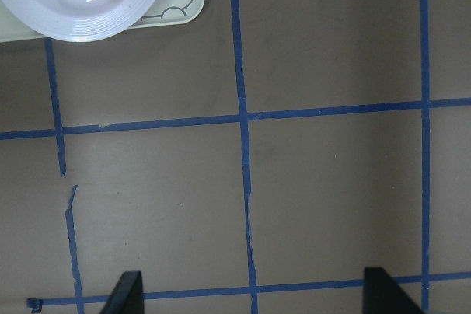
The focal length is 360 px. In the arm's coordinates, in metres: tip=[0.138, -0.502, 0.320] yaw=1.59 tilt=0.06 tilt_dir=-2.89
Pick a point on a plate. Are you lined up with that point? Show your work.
Plate: at (69, 3)
Going straight down, the gripper lands at: (237, 176)
Error right in the image ≈ -0.210 m
Error up in the image ≈ 0.228 m
Image right, in the arm's axes = (cos(yaw), sin(yaw)) = (cos(1.59), sin(1.59)) = (-0.019, 1.000)
Image up, in the arm's axes = (-sin(yaw), cos(yaw)) = (-1.000, -0.019)
Move = error right · image right + error up · image up = -0.210 · (-0.019, 1.000) + 0.228 · (-1.000, -0.019) = (-0.224, -0.214) m
Target = tip + move = (0.138, -0.502) + (-0.224, -0.214) = (-0.086, -0.716) m
Length of the move = √((-0.224)² + (-0.214)²) = 0.310 m
Lined up (within 0.02 m)? 0.310 ≥ 0.02, so no
